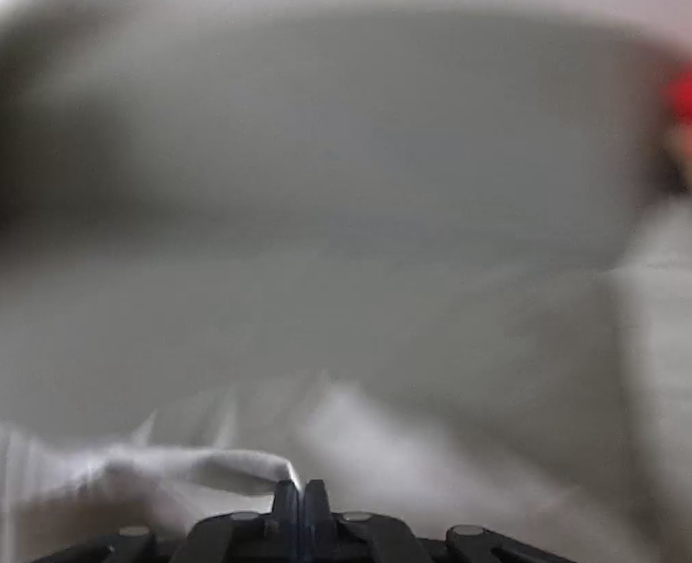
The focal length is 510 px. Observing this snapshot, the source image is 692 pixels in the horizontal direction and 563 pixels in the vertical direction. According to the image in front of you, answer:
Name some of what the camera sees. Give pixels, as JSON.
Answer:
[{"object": "pale garment", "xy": [186, 467]}]

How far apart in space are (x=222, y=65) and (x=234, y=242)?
0.204 m

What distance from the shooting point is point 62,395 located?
0.325 m

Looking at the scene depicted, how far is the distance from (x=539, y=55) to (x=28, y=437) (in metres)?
0.533

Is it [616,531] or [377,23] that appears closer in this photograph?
[616,531]

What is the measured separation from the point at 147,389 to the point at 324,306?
5.87 inches

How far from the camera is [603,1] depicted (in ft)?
1.530

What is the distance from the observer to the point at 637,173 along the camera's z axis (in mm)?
422

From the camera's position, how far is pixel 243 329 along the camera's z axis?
1.248ft

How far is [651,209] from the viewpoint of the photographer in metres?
0.428

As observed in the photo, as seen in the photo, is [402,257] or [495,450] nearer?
[495,450]

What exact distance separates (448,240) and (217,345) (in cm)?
23.3

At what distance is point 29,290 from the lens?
0.470 meters

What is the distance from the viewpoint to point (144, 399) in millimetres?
322

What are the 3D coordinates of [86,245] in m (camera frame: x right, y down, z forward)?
(-0.300, -0.052, 0.542)

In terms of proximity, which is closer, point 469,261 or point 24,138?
point 469,261

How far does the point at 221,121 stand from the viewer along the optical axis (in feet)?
1.716

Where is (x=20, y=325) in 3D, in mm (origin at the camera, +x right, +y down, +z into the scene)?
(-309, 29, 414)
